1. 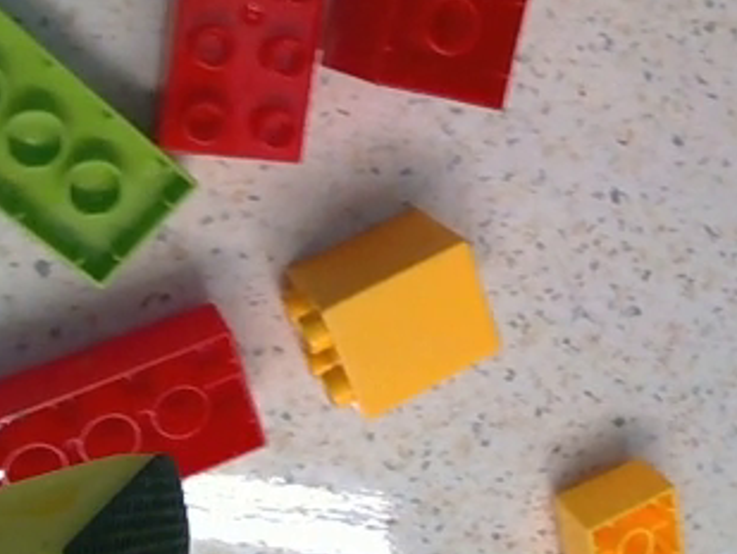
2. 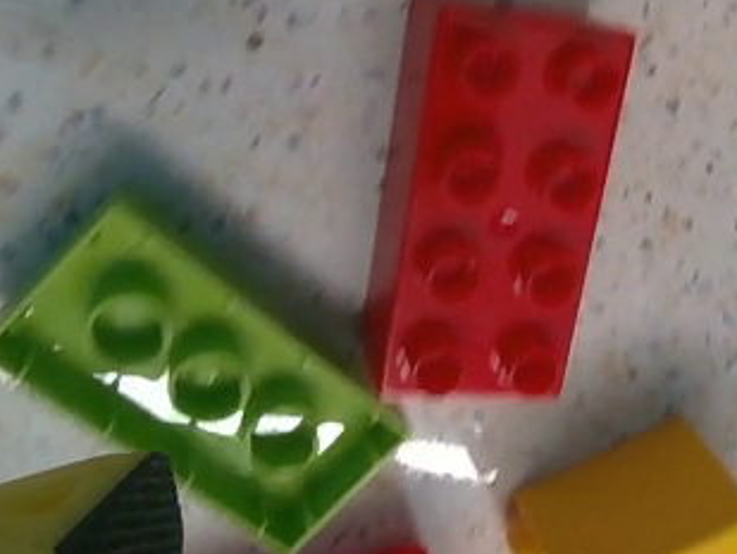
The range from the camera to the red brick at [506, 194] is 142 millimetres.
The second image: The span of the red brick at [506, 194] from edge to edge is 34 millimetres.
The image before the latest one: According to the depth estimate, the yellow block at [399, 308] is 216 millimetres from the camera.
